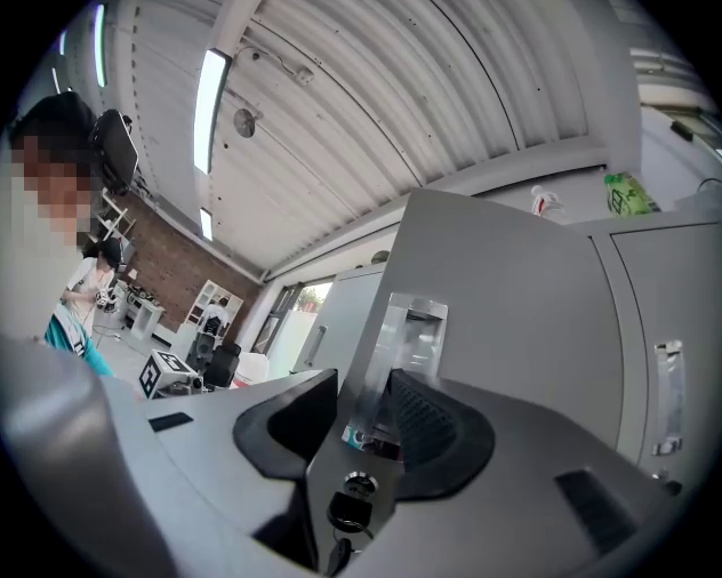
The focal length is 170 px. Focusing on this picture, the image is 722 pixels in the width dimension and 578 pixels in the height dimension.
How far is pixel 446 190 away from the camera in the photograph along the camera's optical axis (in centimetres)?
95.5

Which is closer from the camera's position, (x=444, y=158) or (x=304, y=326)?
(x=444, y=158)

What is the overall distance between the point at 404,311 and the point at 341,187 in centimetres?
164.0

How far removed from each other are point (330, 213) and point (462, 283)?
74.48 inches

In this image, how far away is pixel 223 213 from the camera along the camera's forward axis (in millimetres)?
2402

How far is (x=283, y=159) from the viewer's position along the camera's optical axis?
130.0cm

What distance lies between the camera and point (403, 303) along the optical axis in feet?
0.386

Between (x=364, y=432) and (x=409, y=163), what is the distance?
1.420 metres

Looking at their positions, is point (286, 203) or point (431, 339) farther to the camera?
point (286, 203)

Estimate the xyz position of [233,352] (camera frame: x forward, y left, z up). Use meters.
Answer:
(2.295, 2.017, -1.006)

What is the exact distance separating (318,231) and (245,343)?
2909mm

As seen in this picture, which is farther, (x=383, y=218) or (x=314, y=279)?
(x=314, y=279)

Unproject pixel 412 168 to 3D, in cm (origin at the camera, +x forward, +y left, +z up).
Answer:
(107.0, -37.4, 87.5)

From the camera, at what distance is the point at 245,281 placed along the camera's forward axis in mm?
4056

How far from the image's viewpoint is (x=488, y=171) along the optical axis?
2.478 feet

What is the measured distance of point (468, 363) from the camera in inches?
4.01

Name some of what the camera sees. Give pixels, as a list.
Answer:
- key (353, 508)
- door (500, 292)

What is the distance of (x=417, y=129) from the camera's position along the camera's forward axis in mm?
825
